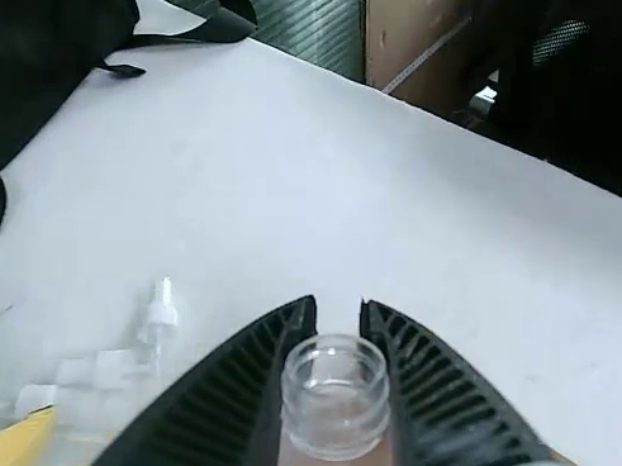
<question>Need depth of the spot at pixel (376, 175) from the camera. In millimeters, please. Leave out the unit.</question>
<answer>473</answer>
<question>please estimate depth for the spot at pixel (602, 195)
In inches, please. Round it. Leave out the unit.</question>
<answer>18</answer>
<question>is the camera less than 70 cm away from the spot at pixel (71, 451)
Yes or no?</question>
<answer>yes</answer>
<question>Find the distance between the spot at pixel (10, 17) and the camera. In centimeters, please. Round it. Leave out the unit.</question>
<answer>48</answer>
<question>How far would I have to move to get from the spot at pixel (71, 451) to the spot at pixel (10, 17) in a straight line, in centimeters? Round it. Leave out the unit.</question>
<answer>35</answer>
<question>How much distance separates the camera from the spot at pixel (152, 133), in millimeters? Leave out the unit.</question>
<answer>506</answer>
